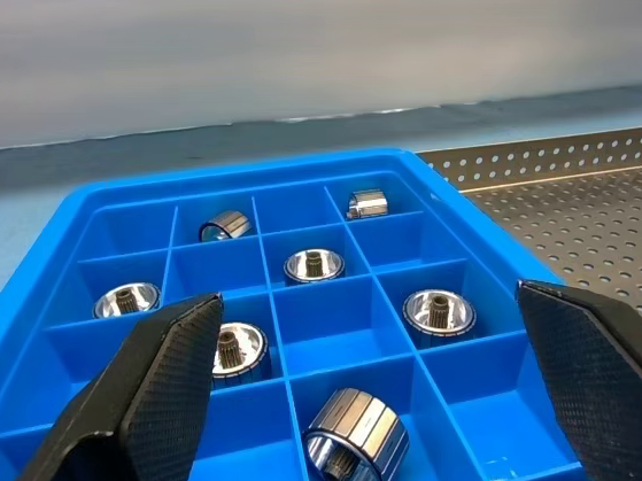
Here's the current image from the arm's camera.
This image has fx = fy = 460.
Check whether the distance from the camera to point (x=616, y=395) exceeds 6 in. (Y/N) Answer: N
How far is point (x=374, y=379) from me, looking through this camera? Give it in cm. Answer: The camera is 19.8 cm from point (x=374, y=379).
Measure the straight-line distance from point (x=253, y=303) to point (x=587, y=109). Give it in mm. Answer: About 609 mm apart.
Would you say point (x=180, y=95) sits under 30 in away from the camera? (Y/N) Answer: Y
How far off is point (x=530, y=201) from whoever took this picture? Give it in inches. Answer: 18.0 in.
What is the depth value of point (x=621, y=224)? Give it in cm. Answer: 42.2 cm or so.
